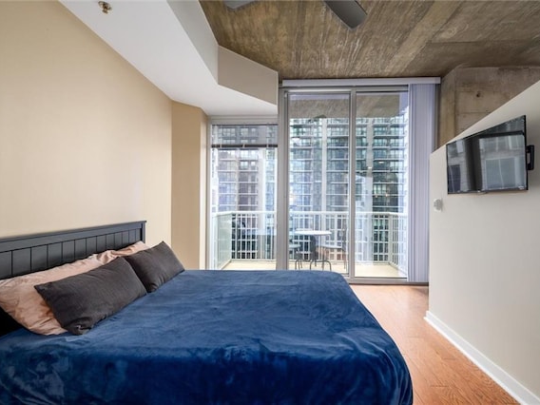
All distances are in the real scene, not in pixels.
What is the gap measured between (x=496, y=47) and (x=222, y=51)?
3089mm

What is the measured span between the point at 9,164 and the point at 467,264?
3.18 metres

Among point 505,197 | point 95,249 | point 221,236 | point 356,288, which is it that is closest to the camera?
point 505,197

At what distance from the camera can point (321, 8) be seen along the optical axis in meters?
2.48

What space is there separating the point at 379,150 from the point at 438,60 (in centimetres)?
128

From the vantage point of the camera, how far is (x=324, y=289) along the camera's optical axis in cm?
200

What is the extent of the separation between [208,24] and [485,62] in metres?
3.36

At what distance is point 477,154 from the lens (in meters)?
1.96

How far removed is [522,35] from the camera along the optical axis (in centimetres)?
284

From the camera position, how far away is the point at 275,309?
1.67 meters

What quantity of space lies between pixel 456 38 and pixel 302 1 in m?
1.78

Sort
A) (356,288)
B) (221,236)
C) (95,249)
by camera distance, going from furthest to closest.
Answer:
(221,236) > (356,288) > (95,249)

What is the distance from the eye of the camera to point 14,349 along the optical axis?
1.29 m

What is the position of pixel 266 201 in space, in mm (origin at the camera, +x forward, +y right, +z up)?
(4271, -44, 23)

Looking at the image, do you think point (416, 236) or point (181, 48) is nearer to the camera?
point (181, 48)

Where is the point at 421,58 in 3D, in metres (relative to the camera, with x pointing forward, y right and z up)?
(3.32, 1.84, 1.75)

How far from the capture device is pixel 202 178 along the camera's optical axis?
12.7 ft

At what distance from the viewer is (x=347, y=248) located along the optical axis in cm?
406

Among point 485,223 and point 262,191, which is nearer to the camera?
point 485,223

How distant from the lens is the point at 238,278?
2.37 meters

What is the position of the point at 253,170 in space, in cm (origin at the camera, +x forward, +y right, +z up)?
(424, -24, 48)

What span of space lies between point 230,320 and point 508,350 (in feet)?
6.00

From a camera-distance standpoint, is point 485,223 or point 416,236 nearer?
point 485,223
